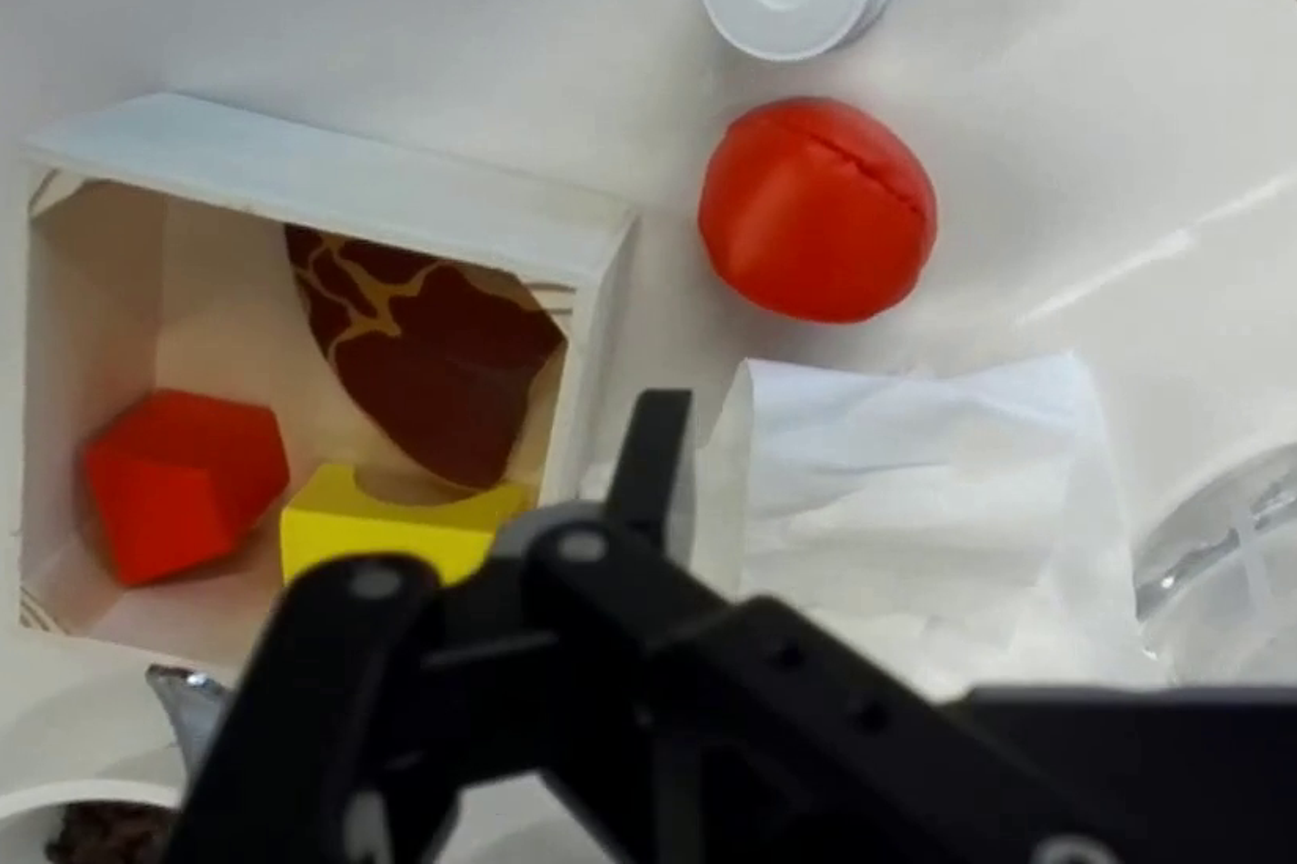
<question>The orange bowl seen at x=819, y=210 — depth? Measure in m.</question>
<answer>It's about 0.266 meters away.</answer>
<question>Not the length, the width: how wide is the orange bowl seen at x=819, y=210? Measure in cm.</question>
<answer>5.7 centimeters, roughly.</answer>
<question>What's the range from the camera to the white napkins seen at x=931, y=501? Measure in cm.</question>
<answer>Approximately 27.9 centimeters.</answer>
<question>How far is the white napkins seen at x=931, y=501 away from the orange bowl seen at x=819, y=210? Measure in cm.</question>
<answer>Approximately 7.6 centimeters.</answer>
